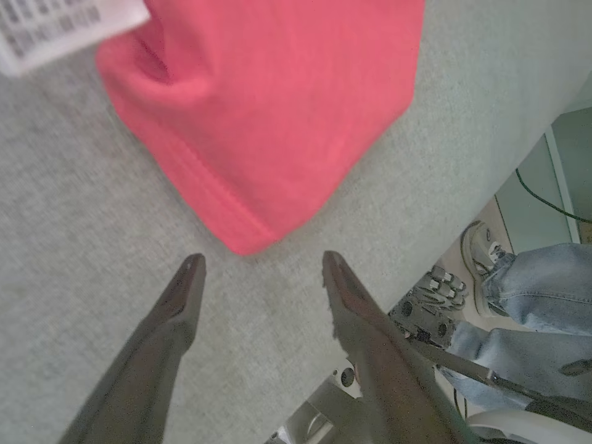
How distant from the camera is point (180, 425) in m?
0.116

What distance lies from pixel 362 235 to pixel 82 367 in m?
0.139

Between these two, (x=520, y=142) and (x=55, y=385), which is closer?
(x=55, y=385)

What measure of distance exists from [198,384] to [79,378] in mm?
45

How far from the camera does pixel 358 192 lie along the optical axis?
0.161 m

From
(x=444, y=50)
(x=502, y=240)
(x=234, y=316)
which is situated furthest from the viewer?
(x=502, y=240)

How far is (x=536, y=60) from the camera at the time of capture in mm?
276

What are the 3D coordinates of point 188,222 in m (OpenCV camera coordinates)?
(-0.041, 0.000, 0.111)

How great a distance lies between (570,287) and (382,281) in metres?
0.743

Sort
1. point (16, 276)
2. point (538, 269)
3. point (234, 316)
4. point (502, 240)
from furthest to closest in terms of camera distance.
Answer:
point (502, 240), point (538, 269), point (234, 316), point (16, 276)

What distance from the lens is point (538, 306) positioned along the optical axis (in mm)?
742

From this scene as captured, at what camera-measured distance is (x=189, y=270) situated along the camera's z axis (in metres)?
0.090

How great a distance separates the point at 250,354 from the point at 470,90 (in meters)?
0.216

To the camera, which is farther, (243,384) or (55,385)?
(243,384)

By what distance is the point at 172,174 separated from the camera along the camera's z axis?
96 mm

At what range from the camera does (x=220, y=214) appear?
0.331ft

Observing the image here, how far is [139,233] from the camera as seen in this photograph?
0.101 meters

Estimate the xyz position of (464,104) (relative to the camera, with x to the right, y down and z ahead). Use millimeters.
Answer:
(110, -77, 211)

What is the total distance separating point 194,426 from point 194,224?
0.289ft

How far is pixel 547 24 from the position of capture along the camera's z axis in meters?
0.286

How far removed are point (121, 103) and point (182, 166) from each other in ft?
0.084

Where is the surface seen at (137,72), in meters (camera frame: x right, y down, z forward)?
(-0.042, -0.040, 0.078)

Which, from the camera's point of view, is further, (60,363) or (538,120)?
(538,120)
